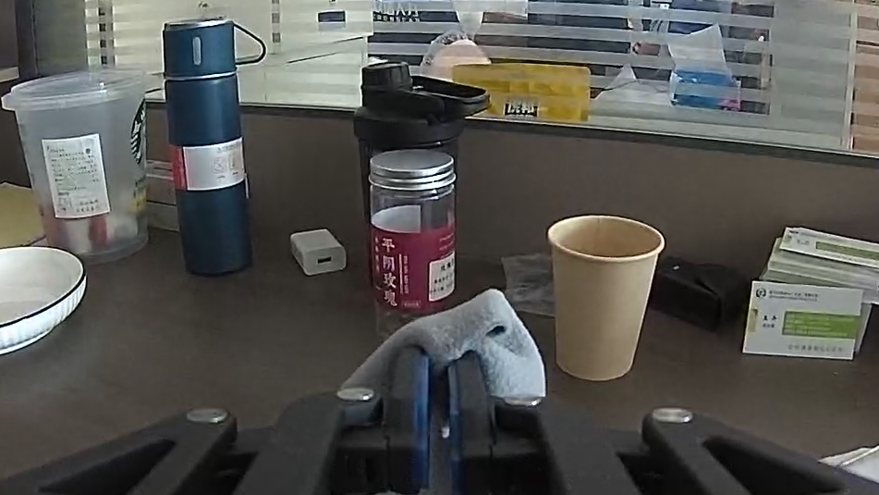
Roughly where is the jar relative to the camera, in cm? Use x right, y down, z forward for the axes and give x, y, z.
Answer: [-1.8, 2.8, 47.7]
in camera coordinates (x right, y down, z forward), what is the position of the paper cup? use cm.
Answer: [10.5, 6.0, 42.3]
